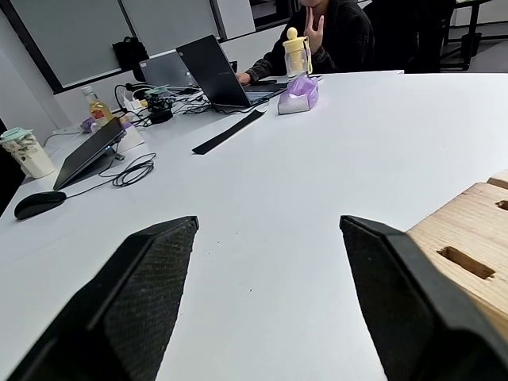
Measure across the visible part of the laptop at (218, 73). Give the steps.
Real size ≈ 34.9 cm
Opposite edges: (179, 47), (262, 102)
Size in the image = √((262 - 179)² + (102 - 47)²) = 100 px
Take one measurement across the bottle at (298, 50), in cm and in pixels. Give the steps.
Real size ≈ 8.5 cm
Opposite edges: (285, 53), (310, 49)
Size in the image = √((310 - 285)² + (53 - 49)²) = 25 px
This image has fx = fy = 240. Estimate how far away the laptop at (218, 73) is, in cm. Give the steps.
Depth = focal length · real size / size in the image = 240 · 34.9 / 100 = 83.8 cm
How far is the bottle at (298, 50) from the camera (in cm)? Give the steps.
Depth = focal length · real size / size in the image = 240 · 8.5 / 25 = 81.6 cm
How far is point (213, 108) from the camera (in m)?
0.970
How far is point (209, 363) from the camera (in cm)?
19.9
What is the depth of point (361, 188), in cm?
33.7
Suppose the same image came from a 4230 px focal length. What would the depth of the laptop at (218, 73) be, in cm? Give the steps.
Depth = focal length · real size / size in the image = 4230 · 34.9 / 100 = 1476.3 cm
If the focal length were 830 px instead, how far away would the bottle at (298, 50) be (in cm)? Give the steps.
Depth = focal length · real size / size in the image = 830 · 8.5 / 25 = 282.2 cm
